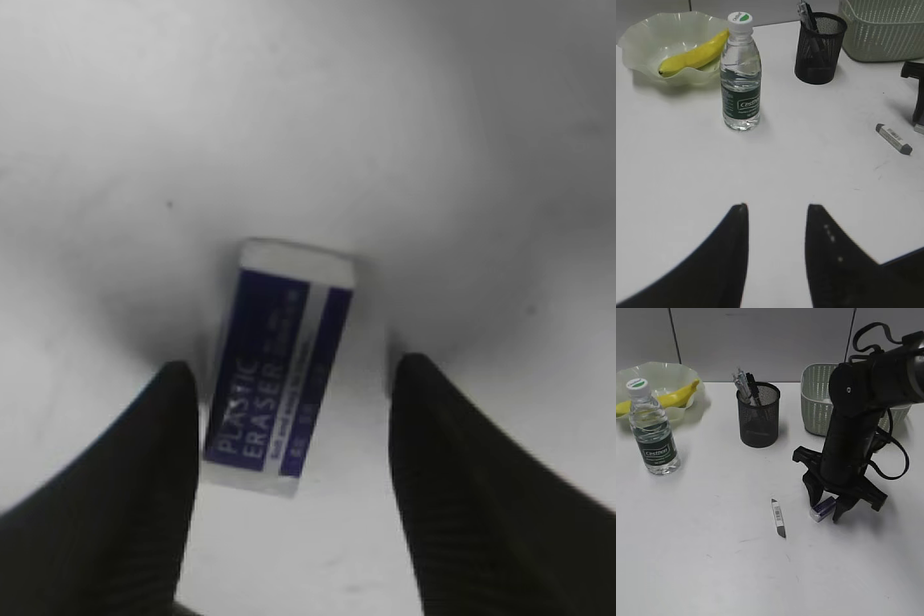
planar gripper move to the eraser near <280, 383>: 3 mm left, 10 mm up
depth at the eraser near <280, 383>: 112 mm
